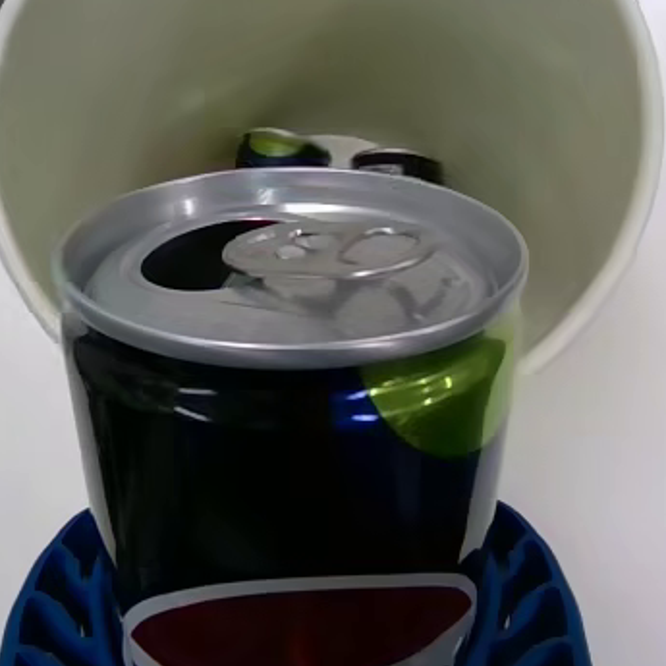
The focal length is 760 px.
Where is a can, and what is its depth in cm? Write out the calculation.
Position in the image: (263, 145)
Edge pixels: (238, 147), (323, 147)
Span in pixels = 323 − 238 = 85 px
Physical span ≈ 4.7 cm
Distance from the camera = focal length × physical span / span in pixels = 760 × 4.7 / 85 = 42.0 cm
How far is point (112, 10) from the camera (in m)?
0.288
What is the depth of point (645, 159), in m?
0.222
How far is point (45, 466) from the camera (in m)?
0.428
